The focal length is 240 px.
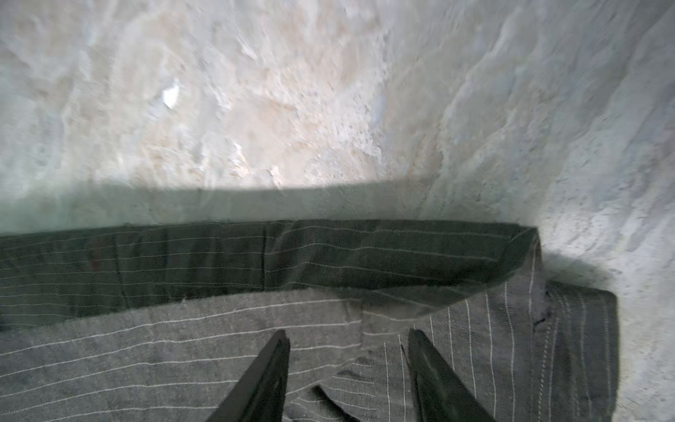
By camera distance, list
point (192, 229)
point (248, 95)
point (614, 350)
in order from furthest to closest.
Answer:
point (192, 229)
point (248, 95)
point (614, 350)

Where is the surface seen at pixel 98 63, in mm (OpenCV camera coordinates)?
(-237, -129, 226)

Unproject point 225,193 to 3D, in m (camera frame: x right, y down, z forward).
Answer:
(-0.104, -0.012, 0.205)

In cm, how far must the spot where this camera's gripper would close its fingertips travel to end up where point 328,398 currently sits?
11.9

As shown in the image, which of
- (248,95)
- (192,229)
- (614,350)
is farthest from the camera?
(192,229)

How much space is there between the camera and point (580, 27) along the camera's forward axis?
125 millimetres

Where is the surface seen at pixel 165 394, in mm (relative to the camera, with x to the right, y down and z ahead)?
(-145, 139, 189)

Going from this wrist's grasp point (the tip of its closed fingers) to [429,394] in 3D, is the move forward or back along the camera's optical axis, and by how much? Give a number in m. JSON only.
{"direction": "back", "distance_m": 0.025}

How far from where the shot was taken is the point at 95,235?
0.809 ft

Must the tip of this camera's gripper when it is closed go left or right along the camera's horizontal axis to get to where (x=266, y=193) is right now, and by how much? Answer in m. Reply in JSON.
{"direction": "left", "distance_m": 0.064}

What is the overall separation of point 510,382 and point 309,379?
13.3 centimetres

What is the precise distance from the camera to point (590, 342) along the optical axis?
133mm

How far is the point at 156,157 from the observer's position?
0.222 m

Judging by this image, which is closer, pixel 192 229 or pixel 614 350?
pixel 614 350

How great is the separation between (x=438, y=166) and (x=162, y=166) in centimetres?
24.1

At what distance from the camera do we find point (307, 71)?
0.170 meters

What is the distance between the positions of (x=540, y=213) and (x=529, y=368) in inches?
3.66

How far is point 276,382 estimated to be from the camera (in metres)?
0.080

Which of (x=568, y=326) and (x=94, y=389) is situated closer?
(x=568, y=326)

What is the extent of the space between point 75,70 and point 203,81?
0.159m

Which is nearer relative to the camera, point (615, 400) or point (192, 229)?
point (615, 400)

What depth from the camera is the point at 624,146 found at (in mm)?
127

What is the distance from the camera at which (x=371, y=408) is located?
0.555 feet

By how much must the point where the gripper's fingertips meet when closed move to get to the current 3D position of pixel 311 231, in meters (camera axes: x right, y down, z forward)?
(-0.024, -0.035, 0.078)

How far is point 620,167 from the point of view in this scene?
0.128 metres

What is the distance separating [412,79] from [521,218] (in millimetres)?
105

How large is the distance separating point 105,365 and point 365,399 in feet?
0.719
